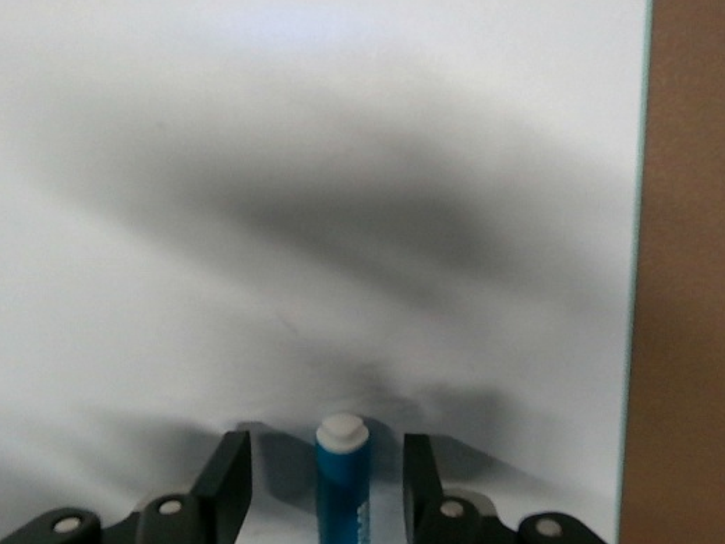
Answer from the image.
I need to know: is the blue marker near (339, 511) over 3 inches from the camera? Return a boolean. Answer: True
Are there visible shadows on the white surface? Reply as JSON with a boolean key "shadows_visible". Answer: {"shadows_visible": true}
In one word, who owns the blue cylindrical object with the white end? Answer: Unknown
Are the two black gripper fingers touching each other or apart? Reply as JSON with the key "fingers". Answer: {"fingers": "apart"}
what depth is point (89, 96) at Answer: The z-distance from the camera to point (89, 96) is 5.6 inches.
